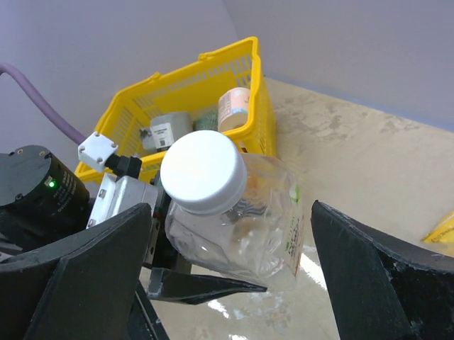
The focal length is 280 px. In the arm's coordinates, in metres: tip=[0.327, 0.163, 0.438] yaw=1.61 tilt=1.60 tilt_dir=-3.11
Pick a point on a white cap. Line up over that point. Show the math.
White cap: pixel (203, 173)
Where the gripper would land: (230, 207)
Offset right in the picture: about 0.002 m
Offset up in the picture: about -0.002 m
Picture right, in the arm's axes = (cos(yaw), sin(yaw)) = (cos(1.61), sin(1.61)) = (-0.039, 0.999)
Picture up, in the arm's axes = (-sin(yaw), cos(yaw)) = (-0.999, -0.039)
Move = offset right * picture right + offset up * picture up = 0.002 * (-0.039, 0.999) + (-0.002) * (-0.999, -0.039) = (0.002, 0.002) m
Target = tip + move = (0.327, 0.163) + (0.002, 0.002) = (0.329, 0.165) m
Length of the move = sqrt(0.002^2 + 0.002^2) = 0.003 m
Lined up already (within 0.02 m)? 0.003 < 0.02, so yes
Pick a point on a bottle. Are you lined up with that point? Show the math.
Bottle: pixel (234, 221)
Where the gripper would land: (230, 207)
Offset right in the picture: about 0.000 m
Offset up in the picture: about -0.004 m
Picture right, in the arm's axes = (cos(yaw), sin(yaw)) = (cos(1.61), sin(1.61)) = (-0.039, 0.999)
Picture up, in the arm's axes = (-sin(yaw), cos(yaw)) = (-0.999, -0.039)
Move = offset right * picture right + offset up * picture up = 0.000 * (-0.039, 0.999) + (-0.004) * (-0.999, -0.039) = (0.004, 0.000) m
Target = tip + move = (0.327, 0.163) + (0.004, 0.000) = (0.331, 0.163) m
Length of the move = sqrt(0.004^2 + 0.000^2) = 0.004 m
Lined up (within 0.02 m)? 0.004 < 0.02, so yes
